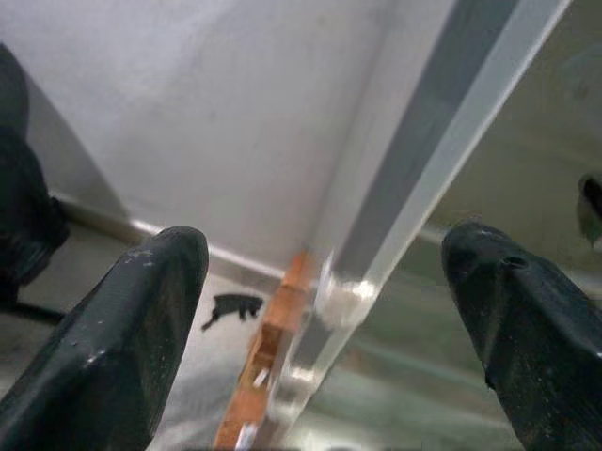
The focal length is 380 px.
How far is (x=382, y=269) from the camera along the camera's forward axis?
15.0 cm

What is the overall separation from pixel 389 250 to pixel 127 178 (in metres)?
0.778

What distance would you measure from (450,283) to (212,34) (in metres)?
0.561

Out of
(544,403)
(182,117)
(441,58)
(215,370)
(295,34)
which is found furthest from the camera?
(215,370)

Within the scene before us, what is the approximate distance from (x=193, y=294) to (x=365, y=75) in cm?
50.7

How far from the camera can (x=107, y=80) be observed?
0.647m

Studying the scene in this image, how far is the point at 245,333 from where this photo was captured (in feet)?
2.921

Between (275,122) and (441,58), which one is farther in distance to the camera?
(275,122)

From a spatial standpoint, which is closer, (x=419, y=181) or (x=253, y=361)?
(x=419, y=181)

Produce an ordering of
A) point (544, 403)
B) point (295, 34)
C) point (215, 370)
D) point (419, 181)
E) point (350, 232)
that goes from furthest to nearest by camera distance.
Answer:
point (215, 370) → point (295, 34) → point (350, 232) → point (419, 181) → point (544, 403)

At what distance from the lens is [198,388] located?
792 mm

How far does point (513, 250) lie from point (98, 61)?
721 millimetres

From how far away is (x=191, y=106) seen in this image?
64.0 cm

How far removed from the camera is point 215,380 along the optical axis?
2.656 feet

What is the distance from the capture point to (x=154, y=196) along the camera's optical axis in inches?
32.21

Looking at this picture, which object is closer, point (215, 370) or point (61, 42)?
point (61, 42)

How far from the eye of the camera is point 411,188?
0.377ft

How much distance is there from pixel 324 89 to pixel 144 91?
31.1 cm

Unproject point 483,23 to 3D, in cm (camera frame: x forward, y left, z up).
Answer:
(8.4, -4.0, 4.5)

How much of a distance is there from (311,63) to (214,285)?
0.604 meters

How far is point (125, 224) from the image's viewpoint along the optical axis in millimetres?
901

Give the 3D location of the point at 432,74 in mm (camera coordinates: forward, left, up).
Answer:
(94, -32, 38)

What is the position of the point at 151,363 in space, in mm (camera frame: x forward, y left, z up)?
(67, 27, -24)
